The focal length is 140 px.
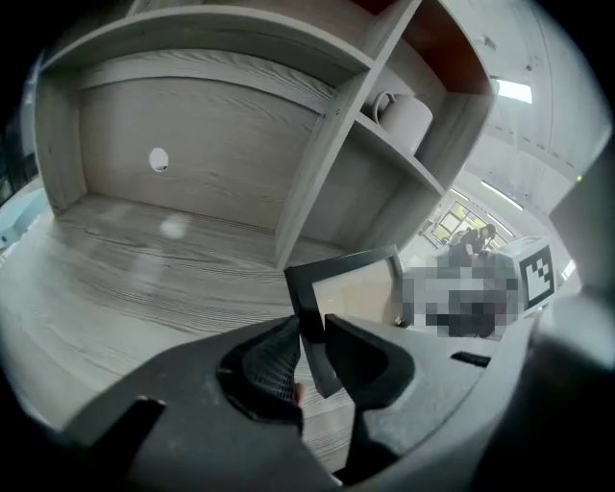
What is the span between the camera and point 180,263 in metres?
0.194

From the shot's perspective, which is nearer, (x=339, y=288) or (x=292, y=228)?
(x=339, y=288)

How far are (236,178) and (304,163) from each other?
5.60 inches

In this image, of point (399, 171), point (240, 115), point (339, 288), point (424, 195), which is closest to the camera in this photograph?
point (339, 288)

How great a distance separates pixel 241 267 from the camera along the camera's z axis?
9.65 inches

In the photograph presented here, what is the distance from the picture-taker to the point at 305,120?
0.715ft

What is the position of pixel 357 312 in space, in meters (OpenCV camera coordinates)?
(0.046, 0.063, 0.122)

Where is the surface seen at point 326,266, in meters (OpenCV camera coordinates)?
(0.015, 0.018, 0.118)

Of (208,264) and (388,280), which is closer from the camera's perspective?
(388,280)

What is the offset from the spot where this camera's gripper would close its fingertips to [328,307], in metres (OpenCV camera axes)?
(0.009, -0.002, 0.003)

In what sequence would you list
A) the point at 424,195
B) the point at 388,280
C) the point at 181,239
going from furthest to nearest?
the point at 424,195 → the point at 181,239 → the point at 388,280

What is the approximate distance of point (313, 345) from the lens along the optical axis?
10.2 centimetres

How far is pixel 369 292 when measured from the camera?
0.428 feet

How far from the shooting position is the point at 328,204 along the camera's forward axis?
1.138 feet

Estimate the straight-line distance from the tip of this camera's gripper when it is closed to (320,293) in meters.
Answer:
0.014

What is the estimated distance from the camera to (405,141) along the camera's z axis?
176 millimetres

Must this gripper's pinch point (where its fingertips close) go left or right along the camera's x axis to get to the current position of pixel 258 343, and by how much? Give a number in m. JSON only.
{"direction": "left", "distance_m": 0.032}

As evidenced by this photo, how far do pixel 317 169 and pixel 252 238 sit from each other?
0.701 feet

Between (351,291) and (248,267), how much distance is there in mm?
194

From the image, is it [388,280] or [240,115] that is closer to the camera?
[388,280]

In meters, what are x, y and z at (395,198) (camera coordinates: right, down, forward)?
(0.229, -0.121, 0.336)

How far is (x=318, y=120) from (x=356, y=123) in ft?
0.399

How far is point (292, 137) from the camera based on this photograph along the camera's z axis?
0.237m

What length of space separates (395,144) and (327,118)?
10.9 cm

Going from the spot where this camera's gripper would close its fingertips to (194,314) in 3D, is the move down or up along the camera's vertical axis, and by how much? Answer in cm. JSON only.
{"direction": "down", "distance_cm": 4.1}

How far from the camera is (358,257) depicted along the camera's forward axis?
0.132 m

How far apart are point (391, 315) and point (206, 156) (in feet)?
1.293
